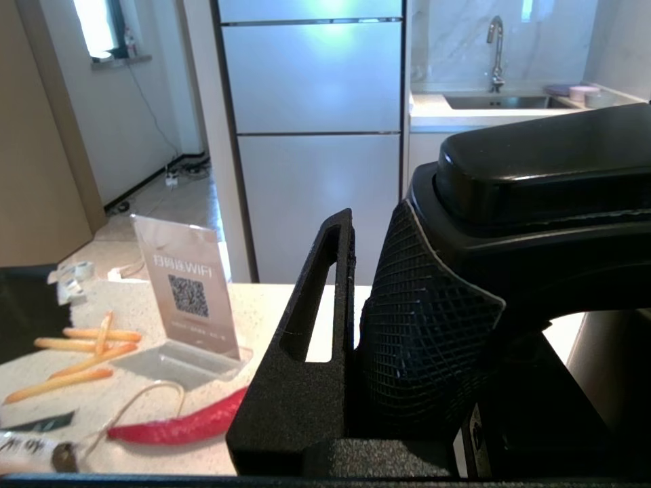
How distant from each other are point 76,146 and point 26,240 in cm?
68.7

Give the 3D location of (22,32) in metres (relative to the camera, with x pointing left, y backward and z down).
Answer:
(1.543, -2.363, -1.081)

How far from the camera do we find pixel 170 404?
0.433 meters

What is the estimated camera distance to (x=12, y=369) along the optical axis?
0.492 m

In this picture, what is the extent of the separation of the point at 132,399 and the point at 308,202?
4.759 feet

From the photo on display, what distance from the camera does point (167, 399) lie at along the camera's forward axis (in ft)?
1.439

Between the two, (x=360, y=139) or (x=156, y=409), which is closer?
(x=156, y=409)

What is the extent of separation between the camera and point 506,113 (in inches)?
63.10

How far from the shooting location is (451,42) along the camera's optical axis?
199.9 cm

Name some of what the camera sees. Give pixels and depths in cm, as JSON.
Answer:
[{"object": "WiFi sign", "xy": [186, 291], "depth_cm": 45.8}]

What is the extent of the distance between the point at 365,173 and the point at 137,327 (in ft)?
4.350

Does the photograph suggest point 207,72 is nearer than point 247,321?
No

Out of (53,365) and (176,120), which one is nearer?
(53,365)

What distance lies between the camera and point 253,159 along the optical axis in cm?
179.0

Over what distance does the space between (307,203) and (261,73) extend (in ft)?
1.745

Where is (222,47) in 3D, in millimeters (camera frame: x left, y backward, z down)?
(363, -1603, -705)

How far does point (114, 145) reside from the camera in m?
3.304

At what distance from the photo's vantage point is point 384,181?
1755 millimetres
